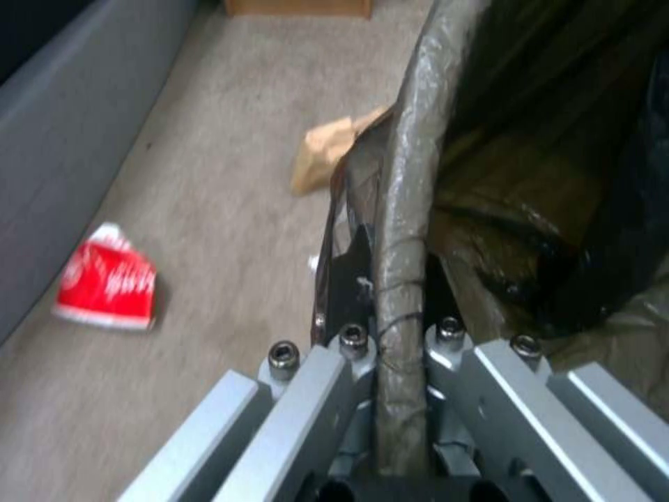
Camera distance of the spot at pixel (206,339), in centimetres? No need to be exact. 48
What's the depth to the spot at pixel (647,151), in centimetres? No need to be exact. 17
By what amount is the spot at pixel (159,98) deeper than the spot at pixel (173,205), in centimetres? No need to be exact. 16
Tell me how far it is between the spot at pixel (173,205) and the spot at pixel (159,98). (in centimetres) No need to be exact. 27
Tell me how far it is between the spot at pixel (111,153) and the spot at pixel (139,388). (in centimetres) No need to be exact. 36
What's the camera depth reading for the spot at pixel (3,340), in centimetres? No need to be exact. 48
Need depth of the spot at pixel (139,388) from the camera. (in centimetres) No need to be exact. 45
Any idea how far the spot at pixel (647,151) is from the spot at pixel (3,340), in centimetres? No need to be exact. 72
